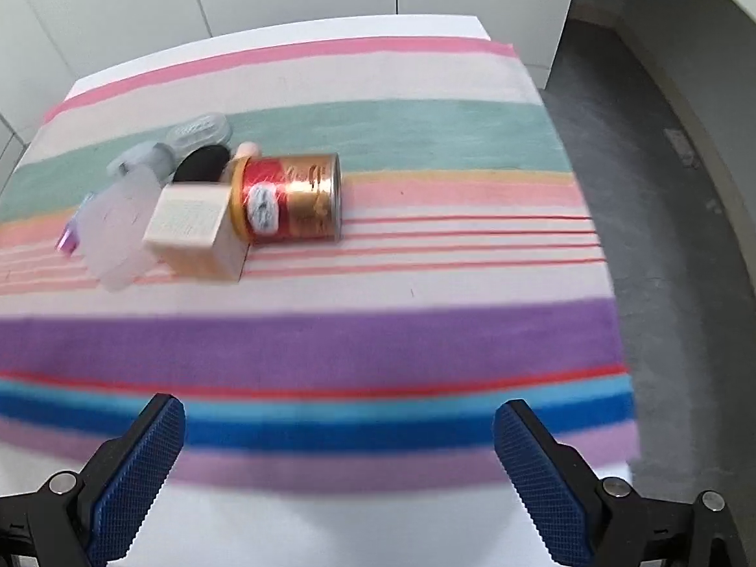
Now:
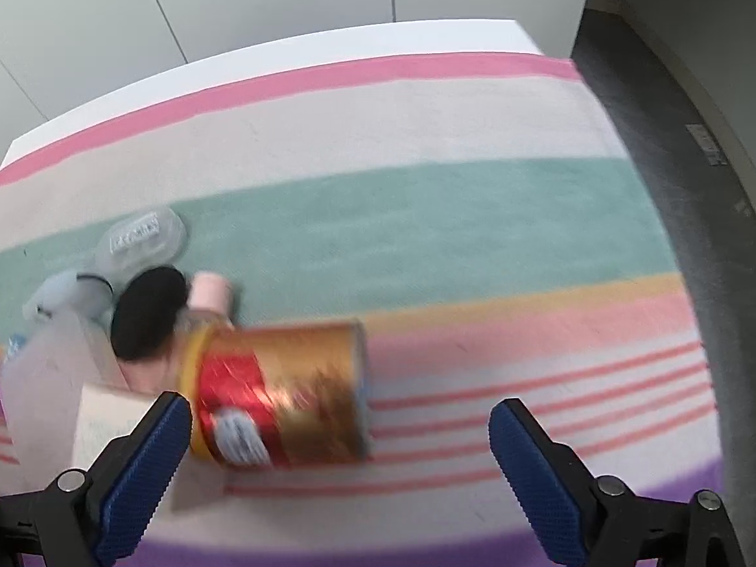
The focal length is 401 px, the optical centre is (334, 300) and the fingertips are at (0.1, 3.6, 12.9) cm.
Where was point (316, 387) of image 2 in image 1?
[312, 174]
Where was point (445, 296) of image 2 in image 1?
[394, 167]
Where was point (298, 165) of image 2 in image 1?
[309, 96]
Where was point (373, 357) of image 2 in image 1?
[344, 193]
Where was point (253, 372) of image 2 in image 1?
[276, 166]
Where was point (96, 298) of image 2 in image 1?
[163, 163]
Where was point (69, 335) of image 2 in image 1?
[143, 180]
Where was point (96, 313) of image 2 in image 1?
[162, 174]
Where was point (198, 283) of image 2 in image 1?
[241, 148]
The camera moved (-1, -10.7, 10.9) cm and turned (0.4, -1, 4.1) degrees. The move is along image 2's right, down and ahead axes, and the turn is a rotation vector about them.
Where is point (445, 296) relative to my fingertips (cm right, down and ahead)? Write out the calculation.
Same point in image 1: (394, 167)
Lens distortion: too large to triangulate
Estimated depth ≈ 19.2 cm
Right of the camera ≈ 5.5 cm
Down from the camera ≈ -0.2 cm
Offset = (right, down, depth) - fingertips = (5.5, -0.2, 19.2) - (0.1, 3.6, 12.9) = (5.4, -3.8, 6.3) cm
If I closed now, would that point be between the fingertips? no
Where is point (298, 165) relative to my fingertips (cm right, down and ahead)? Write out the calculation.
Same point in image 1: (309, 96)
Lens distortion: too large to triangulate
Estimated depth ≈ 25.2 cm
Right of the camera ≈ -2.4 cm
Down from the camera ≈ -8.8 cm
Offset = (right, down, depth) - fingertips = (-2.4, -8.8, 25.2) - (0.1, 3.6, 12.9) = (-2.5, -12.4, 12.3) cm
If I closed now, would that point be between the fingertips? no
